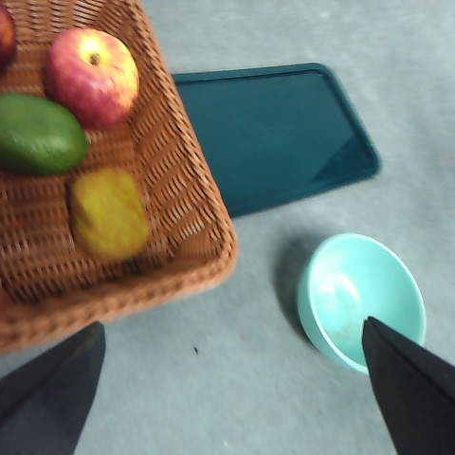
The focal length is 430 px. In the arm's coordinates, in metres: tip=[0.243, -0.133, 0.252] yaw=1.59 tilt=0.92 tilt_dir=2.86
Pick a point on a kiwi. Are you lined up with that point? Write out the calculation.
Kiwi: pixel (107, 213)
Spot straight below the gripper: (122, 415)
Error right in the picture ~ -0.035 m
Error up in the picture ~ 0.127 m
Picture right, in the arm's axes = (cos(yaw), sin(yaw)) = (cos(1.59), sin(1.59)) = (-0.019, 1.000)
Picture up, in the arm's axes = (-sin(yaw), cos(yaw)) = (-1.000, -0.019)
Move = error right * picture right + error up * picture up = -0.035 * (-0.019, 1.000) + 0.127 * (-1.000, -0.019) = (-0.126, -0.037) m
New position = tip + move = (0.243, -0.133) + (-0.126, -0.037) = (0.117, -0.170) m
Length of the move = sqrt((-0.126)**2 + (-0.037)**2) = 0.131 m
Lined up (within 0.02 m)? 0.131 >= 0.02, so no
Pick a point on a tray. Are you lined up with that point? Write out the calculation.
Tray: pixel (276, 133)
Spot straight below the gripper: (122, 415)
Error right in the picture ~ 0.130 m
Error up in the picture ~ 0.290 m
Picture right, in the arm's axes = (cos(yaw), sin(yaw)) = (cos(1.59), sin(1.59)) = (-0.019, 1.000)
Picture up, in the arm's axes = (-sin(yaw), cos(yaw)) = (-1.000, -0.019)
Move = error right * picture right + error up * picture up = 0.130 * (-0.019, 1.000) + 0.290 * (-1.000, -0.019) = (-0.292, 0.124) m
New position = tip + move = (0.243, -0.133) + (-0.292, 0.124) = (-0.049, -0.009) m
Length of the move = sqrt((-0.292)**2 + 0.124**2) = 0.317 m
Lined up (within 0.02 m)? 0.317 >= 0.02, so no
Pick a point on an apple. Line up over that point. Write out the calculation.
Apple: pixel (93, 75)
Spot straight below the gripper: (122, 415)
Error right in the picture ~ -0.062 m
Error up in the picture ~ 0.224 m
Picture right, in the arm's axes = (cos(yaw), sin(yaw)) = (cos(1.59), sin(1.59)) = (-0.019, 1.000)
Picture up, in the arm's axes = (-sin(yaw), cos(yaw)) = (-1.000, -0.019)
Move = error right * picture right + error up * picture up = -0.062 * (-0.019, 1.000) + 0.224 * (-1.000, -0.019) = (-0.223, -0.066) m
New position = tip + move = (0.243, -0.133) + (-0.223, -0.066) = (0.020, -0.199) m
Length of the move = sqrt((-0.223)**2 + (-0.066)**2) = 0.233 m
Lined up before the move (within 0.02 m)? 0.233 >= 0.02, so no
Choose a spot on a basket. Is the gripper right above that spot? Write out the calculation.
Basket: pixel (201, 181)
Spot straight below the gripper: (122, 415)
Error right in the picture ~ 0.031 m
Error up in the picture ~ 0.165 m
Picture right, in the arm's axes = (cos(yaw), sin(yaw)) = (cos(1.59), sin(1.59)) = (-0.019, 1.000)
Picture up, in the arm's axes = (-sin(yaw), cos(yaw)) = (-1.000, -0.019)
Move = error right * picture right + error up * picture up = 0.031 * (-0.019, 1.000) + 0.165 * (-1.000, -0.019) = (-0.166, 0.028) m
New position = tip + move = (0.243, -0.133) + (-0.166, 0.028) = (0.077, -0.105) m
Length of the move = sqrt((-0.166)**2 + 0.028**2) = 0.168 m
Lined up (within 0.02 m)? 0.168 >= 0.02, so no
